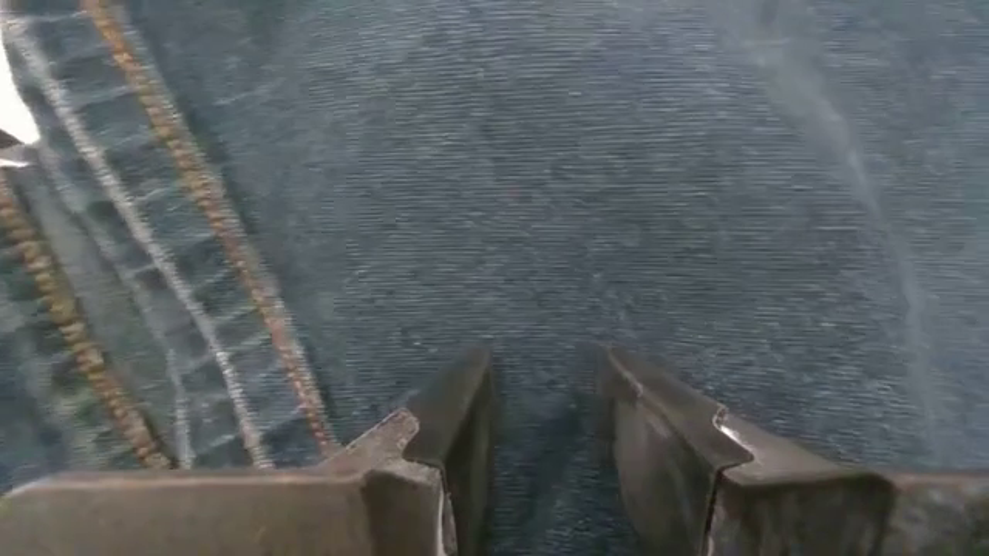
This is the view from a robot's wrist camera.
fingertip-to-dark denim trousers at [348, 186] distance ... 6.0 cm
